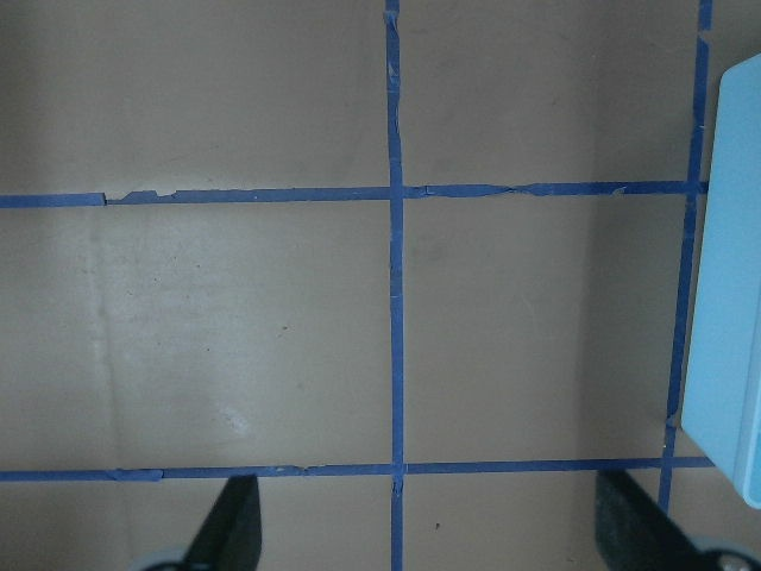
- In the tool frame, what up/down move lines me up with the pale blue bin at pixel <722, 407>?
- 6.3 cm down
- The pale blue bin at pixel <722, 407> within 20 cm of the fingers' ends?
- no
